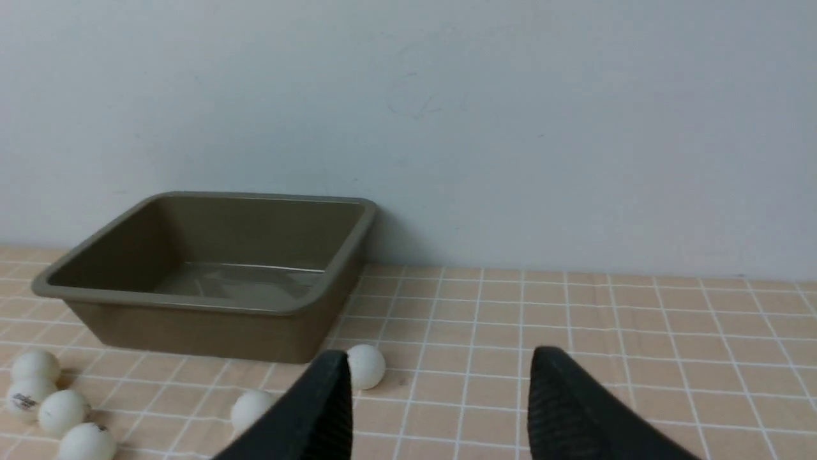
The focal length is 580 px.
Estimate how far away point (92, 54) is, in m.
0.67
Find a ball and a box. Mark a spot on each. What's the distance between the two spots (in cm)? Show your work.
Ball: at (366, 366), depth ≈ 51.2 cm
Box: at (204, 331), depth ≈ 55.4 cm
Offset across the image ≈ 15.9 cm
Depth offset = 55.4 − 51.2 = 4.2 cm
Straight-line distance = √(offset across the image² + depth offset²) = √(15.9² + 4.2²) = 16.4 cm
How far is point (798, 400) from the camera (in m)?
0.48
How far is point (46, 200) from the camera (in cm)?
79.4
